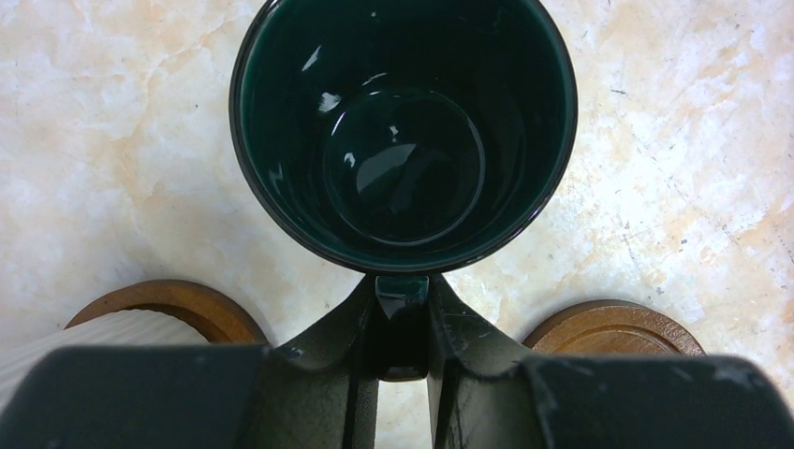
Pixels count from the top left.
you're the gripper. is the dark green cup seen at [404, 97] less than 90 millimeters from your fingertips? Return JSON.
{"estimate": true}
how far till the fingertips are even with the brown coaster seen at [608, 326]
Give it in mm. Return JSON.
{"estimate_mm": 9}
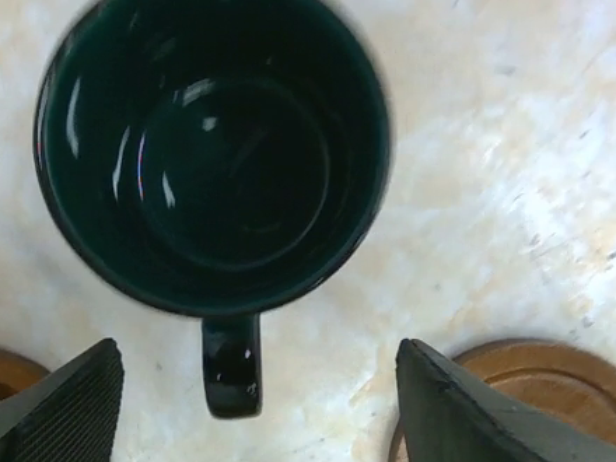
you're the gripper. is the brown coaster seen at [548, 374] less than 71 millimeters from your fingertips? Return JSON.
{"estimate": false}
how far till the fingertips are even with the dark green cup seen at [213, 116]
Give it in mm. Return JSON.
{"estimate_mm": 110}
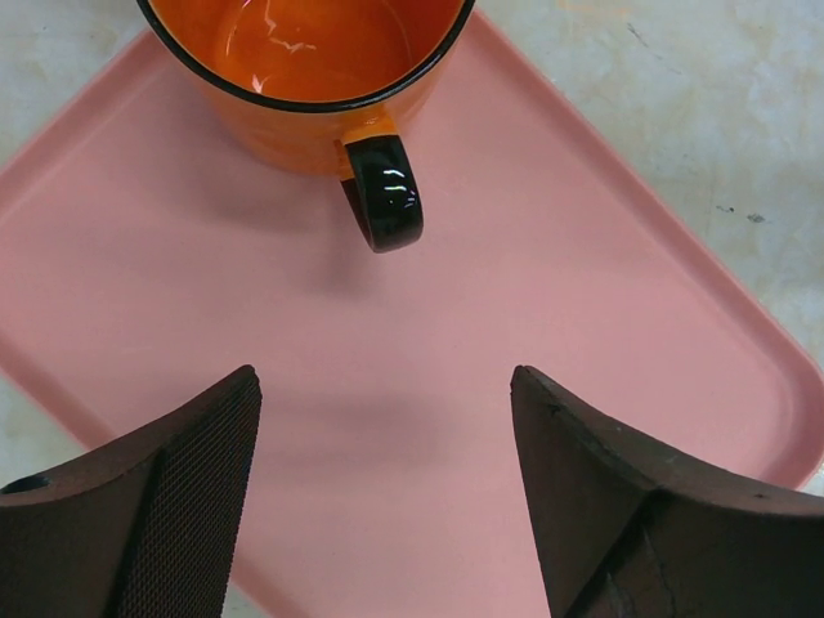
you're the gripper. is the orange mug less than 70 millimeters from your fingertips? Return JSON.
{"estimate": false}
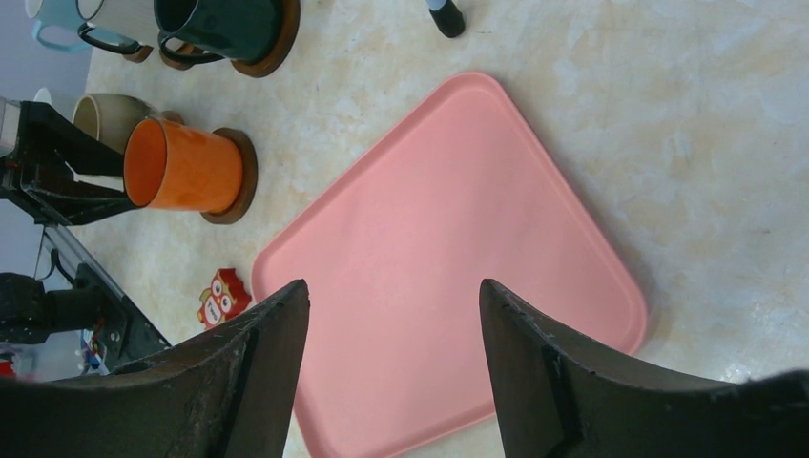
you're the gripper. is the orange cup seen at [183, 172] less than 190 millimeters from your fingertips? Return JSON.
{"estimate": false}
